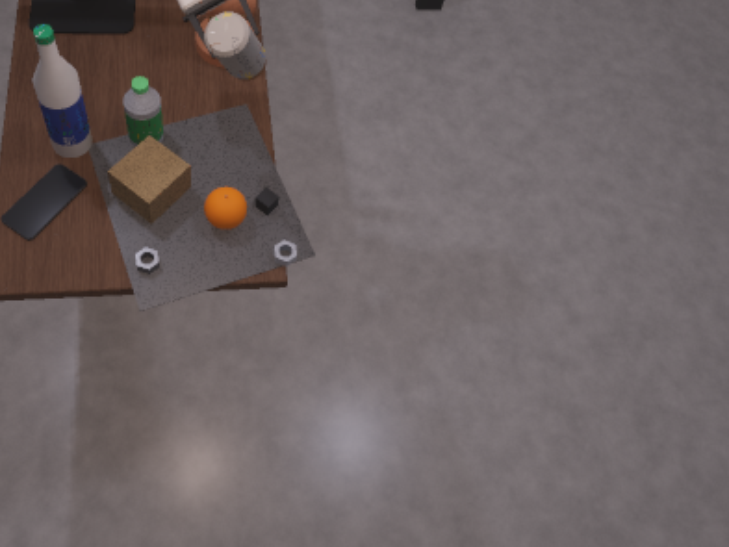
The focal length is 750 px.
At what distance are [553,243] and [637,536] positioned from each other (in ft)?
2.68

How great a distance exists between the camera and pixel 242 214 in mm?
1312

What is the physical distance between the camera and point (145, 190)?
1270 millimetres

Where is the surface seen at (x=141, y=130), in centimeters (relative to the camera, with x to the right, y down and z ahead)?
(-41.5, -26.5, 133.4)

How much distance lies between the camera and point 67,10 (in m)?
1.49

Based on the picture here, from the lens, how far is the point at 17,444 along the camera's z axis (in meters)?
1.80

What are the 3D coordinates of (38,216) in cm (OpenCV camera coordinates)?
(-58.9, -10.2, 128.3)

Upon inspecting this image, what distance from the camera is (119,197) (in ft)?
4.36

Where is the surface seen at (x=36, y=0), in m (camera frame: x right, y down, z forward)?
(-0.705, -0.584, 1.490)

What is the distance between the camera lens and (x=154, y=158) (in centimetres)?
130.0

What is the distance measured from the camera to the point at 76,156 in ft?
4.45

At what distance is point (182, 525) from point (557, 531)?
0.92 metres

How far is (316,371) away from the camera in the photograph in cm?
203.4

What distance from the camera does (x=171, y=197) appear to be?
1.32m
